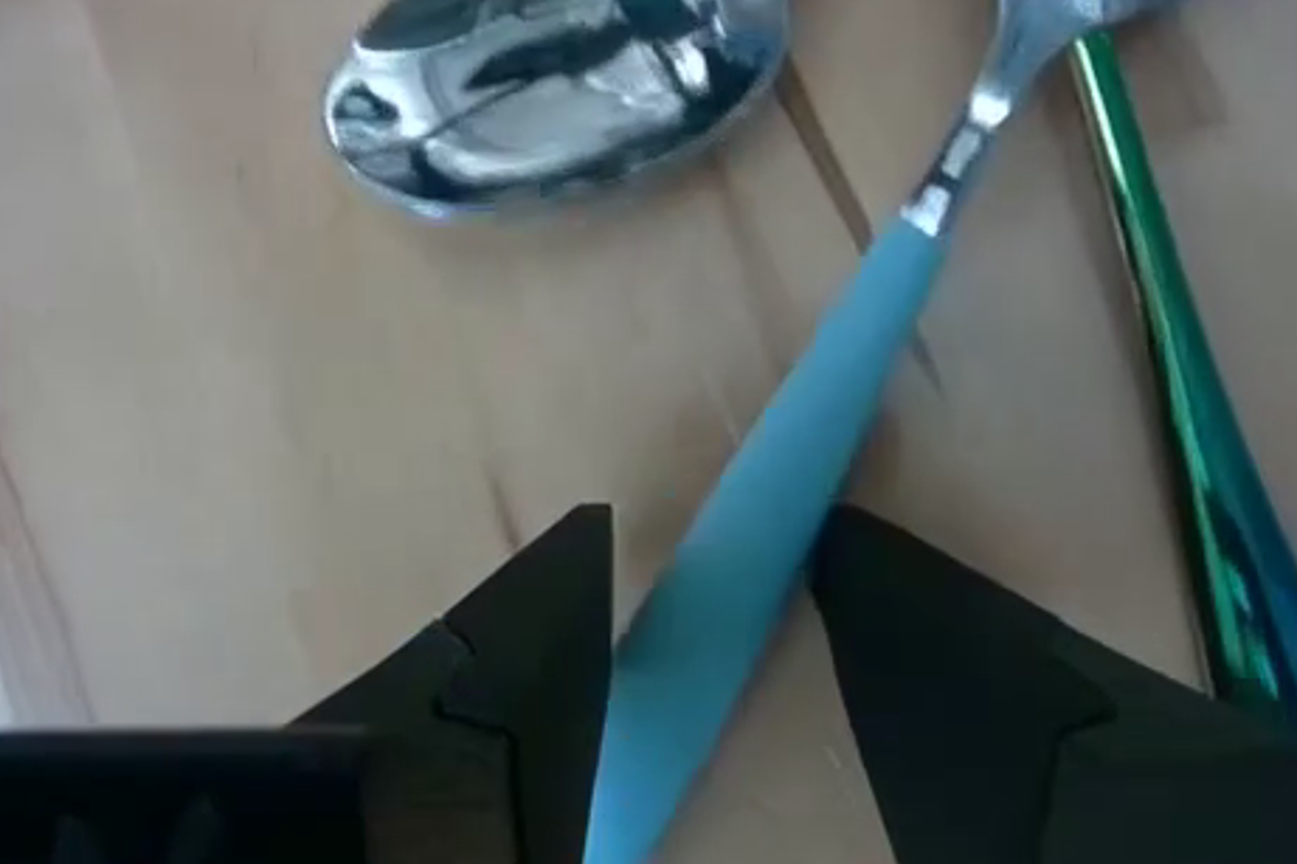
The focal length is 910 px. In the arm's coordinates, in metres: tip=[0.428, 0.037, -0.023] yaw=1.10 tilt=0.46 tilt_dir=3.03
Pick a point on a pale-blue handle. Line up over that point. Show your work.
Pale-blue handle: at (814, 443)
Where the gripper would land: (722, 541)
Gap right in the image ≈ 0.011 m
Gap up in the image ≈ 0.012 m
Image right, in the arm's axes = (cos(yaw), sin(yaw)) = (cos(1.10), sin(1.10)) = (0.454, 0.891)
Image up, in the arm's axes = (-sin(yaw), cos(yaw)) = (-0.891, 0.454)
Move = gap right * image right + gap up * image up = 0.011 * (0.454, 0.891) + 0.012 * (-0.891, 0.454) = (-0.006, 0.015) m
Target = tip + move = (0.428, 0.037) + (-0.006, 0.015) = (0.422, 0.052) m
Length of the move = sqrt((-0.006)^2 + 0.015^2) = 0.016 m
Lined up before the move (within 0.02 m)? 0.016 < 0.02, so yes
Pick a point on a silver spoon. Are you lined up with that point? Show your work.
Silver spoon: at (561, 52)
Where the gripper would land: (722, 541)
Gap right in the image ≈ -0.015 m
Gap up in the image ≈ 0.053 m
Image right, in the arm's axes = (cos(yaw), sin(yaw)) = (cos(1.10), sin(1.10)) = (0.454, 0.891)
Image up, in the arm's axes = (-sin(yaw), cos(yaw)) = (-0.891, 0.454)
Move = gap right * image right + gap up * image up = -0.015 * (0.454, 0.891) + 0.053 * (-0.891, 0.454) = (-0.054, 0.011) m
Target = tip + move = (0.428, 0.037) + (-0.054, 0.011) = (0.374, 0.048) m
Length of the move = sqrt((-0.054)^2 + 0.011^2) = 0.055 m
Lined up (within 0.02 m)? 0.055 >= 0.02, so no
